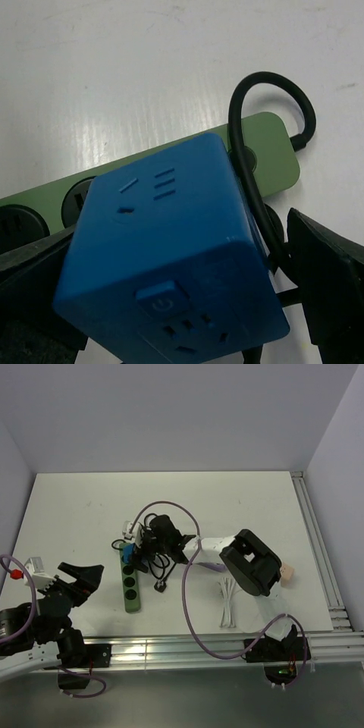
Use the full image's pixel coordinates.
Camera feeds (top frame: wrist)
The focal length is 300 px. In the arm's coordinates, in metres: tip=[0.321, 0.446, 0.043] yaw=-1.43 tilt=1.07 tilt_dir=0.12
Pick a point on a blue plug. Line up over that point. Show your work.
Blue plug: at (171, 262)
Going straight down, the gripper lands at: (199, 217)
Offset right in the image ~ -0.007 m
Offset up in the image ~ -0.015 m
Image right, in the arm's axes = (cos(yaw), sin(yaw)) = (cos(-1.43), sin(-1.43)) = (0.140, -0.990)
Image up, in the arm's axes = (-sin(yaw), cos(yaw)) = (0.990, 0.140)
Move = offset right * image right + offset up * image up = -0.007 * (0.140, -0.990) + (-0.015) * (0.990, 0.140) = (-0.016, 0.005) m
Goal = tip + move = (0.321, 0.446) + (-0.016, 0.005) = (0.305, 0.451) m
Distance to move = sqrt((-0.016)**2 + 0.005**2) = 0.017 m
Lined up already (within 0.02 m)? 0.017 < 0.02, so yes
